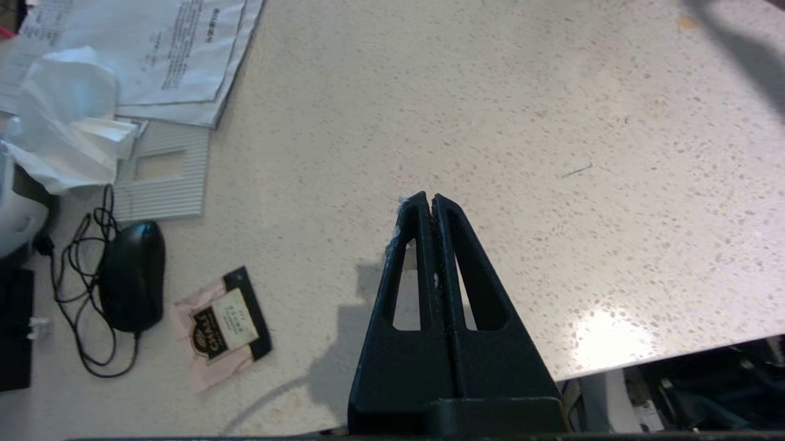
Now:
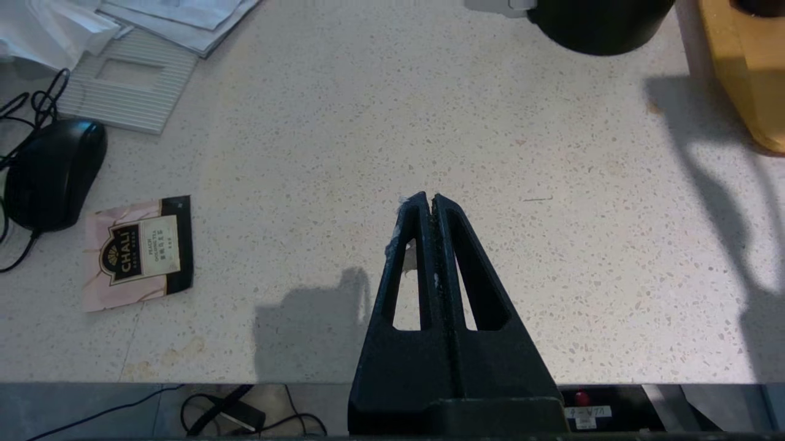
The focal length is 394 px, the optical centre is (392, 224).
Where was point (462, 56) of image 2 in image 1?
[455, 38]
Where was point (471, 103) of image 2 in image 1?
[478, 88]
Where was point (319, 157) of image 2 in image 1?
[345, 193]
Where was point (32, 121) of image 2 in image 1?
[101, 236]
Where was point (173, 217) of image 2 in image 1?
[237, 290]
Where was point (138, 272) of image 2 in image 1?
[225, 348]
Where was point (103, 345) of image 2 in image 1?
[219, 416]
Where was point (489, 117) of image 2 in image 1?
[501, 97]
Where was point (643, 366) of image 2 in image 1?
[740, 323]
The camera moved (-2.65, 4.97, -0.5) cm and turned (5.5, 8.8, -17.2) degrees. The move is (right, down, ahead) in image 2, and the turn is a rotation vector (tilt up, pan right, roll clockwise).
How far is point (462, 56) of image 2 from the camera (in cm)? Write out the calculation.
In image 1: (455, 38)
Lens distortion: small
Corrected for the turn = (455, 38) rotated by (-5.5, -8.8, 17.2) degrees = (437, 102)
Shift in y = 102 - 56 = 46 px
Pixels from centre = 102 - 224 = -122 px
Depth = (focal length × move down - pixels from centre × move ahead) / shift = (394 × 4.97 - (-122) × (-0.5)) / 46 = (1958.18 - 61) / 46 = 1897.18 / 46 = 41.2 cm
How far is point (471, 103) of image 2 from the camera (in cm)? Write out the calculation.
In image 1: (478, 88)
Lens distortion: small
Corrected for the turn = (478, 88) rotated by (-5.5, -8.8, 17.2) degrees = (444, 153)
Shift in y = 153 - 103 = 50 px
Pixels from centre = 153 - 224 = -71 px
Depth = (focal length × move down - pixels from centre × move ahead) / shift = (394 × 4.97 - (-71) × (-0.5)) / 50 = (1958.18 - 35.5) / 50 = 1922.68 / 50 = 38.5 cm
